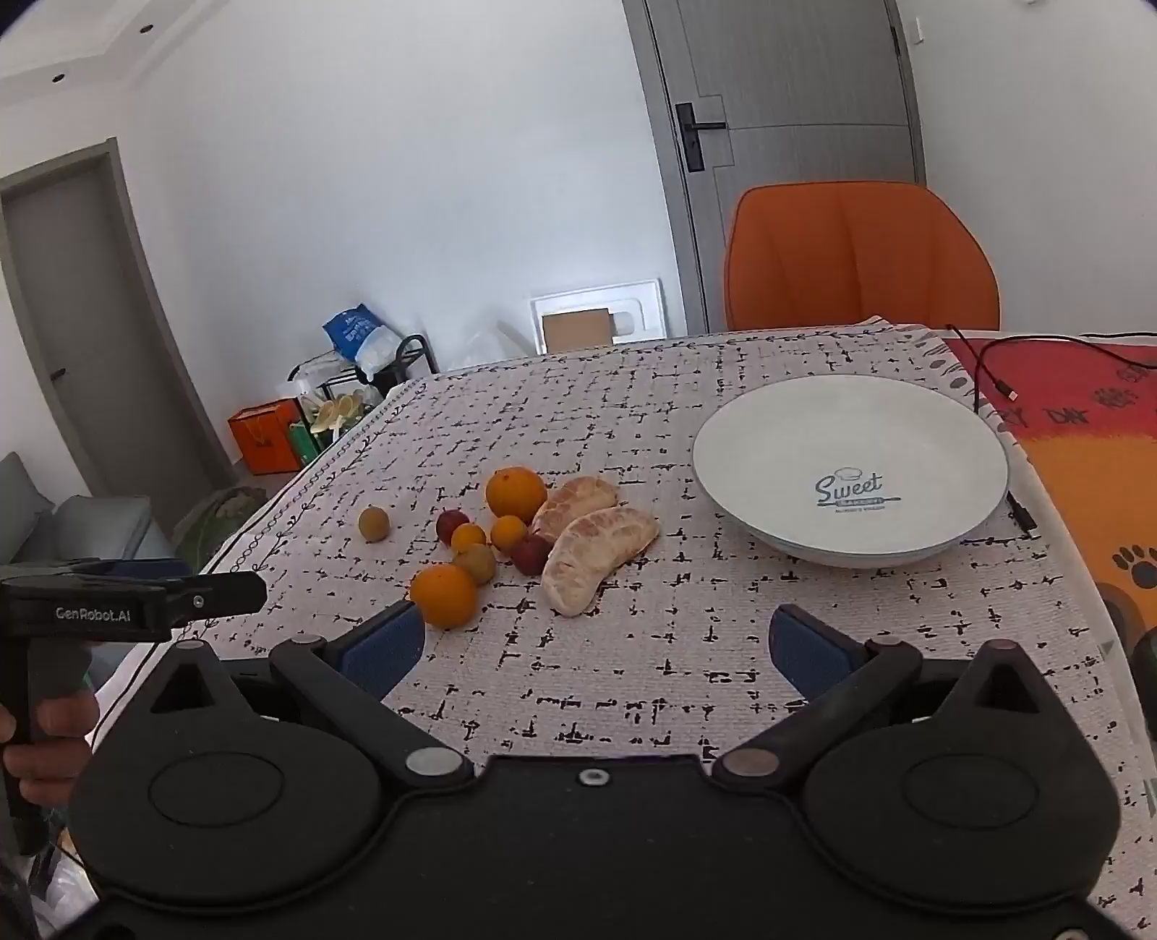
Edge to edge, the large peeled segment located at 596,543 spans 39 millimeters.
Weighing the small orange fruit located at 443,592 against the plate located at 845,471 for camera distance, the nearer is the small orange fruit.
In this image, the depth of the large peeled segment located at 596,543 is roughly 318 millimeters.
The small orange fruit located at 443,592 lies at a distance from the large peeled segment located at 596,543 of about 94 millimeters.
